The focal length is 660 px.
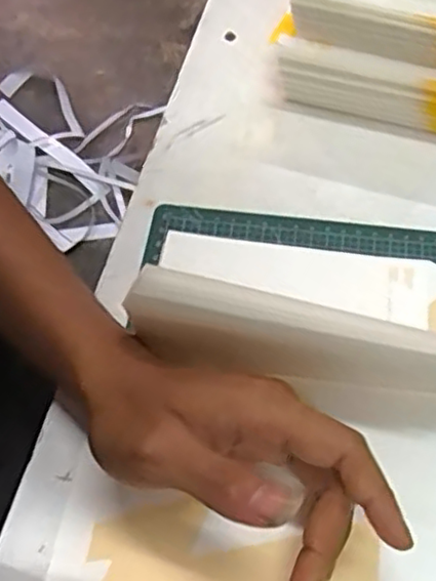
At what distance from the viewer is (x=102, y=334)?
333 mm

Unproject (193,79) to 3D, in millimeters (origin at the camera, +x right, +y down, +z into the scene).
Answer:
(-18, -155, 478)

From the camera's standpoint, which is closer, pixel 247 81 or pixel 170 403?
pixel 170 403

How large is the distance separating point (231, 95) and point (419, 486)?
0.293m

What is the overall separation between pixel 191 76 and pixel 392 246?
0.653 feet

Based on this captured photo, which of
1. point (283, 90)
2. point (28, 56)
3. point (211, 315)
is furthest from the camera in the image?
point (28, 56)

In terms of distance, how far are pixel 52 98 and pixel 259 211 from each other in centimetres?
107.5

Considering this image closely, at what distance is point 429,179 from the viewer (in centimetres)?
42.9

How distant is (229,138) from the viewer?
45.6 cm

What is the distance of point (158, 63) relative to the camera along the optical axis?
1.503m

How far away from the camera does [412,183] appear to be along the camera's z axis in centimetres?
42.9

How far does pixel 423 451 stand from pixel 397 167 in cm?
19.5

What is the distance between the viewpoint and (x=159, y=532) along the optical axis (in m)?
0.332

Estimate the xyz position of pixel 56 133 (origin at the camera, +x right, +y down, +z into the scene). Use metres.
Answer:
(-0.313, -0.311, 1.330)

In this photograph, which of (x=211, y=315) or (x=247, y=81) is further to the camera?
(x=247, y=81)

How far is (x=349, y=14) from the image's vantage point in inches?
15.75

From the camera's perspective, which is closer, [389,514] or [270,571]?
[389,514]

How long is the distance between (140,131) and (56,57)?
0.385 meters

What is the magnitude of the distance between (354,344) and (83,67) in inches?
55.08

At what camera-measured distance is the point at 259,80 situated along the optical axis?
0.480m

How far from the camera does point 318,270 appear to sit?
39.7 centimetres

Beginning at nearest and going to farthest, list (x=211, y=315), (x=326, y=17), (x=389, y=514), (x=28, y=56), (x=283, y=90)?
(x=389, y=514), (x=211, y=315), (x=326, y=17), (x=283, y=90), (x=28, y=56)

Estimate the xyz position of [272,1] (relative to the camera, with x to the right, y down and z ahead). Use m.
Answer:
(0.043, -0.233, 0.516)
